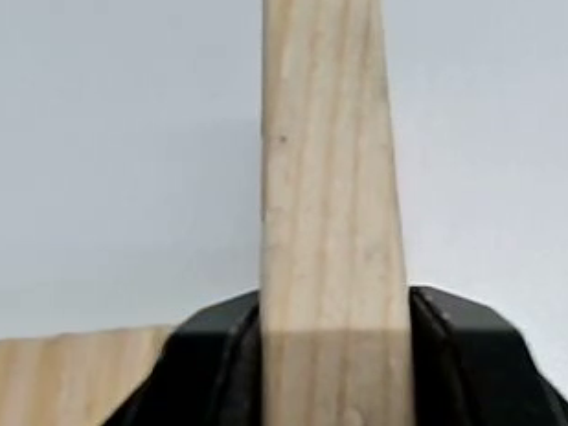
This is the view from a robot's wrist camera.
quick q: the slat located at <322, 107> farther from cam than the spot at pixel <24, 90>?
no

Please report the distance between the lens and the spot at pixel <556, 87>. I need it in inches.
approximately 4.7 inches

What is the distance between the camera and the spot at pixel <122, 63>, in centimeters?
approximately 14.8 centimeters

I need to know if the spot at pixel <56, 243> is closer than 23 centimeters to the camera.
yes

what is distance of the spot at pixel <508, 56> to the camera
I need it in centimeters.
approximately 12.5 centimeters

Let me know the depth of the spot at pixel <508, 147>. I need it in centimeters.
approximately 11.5 centimeters

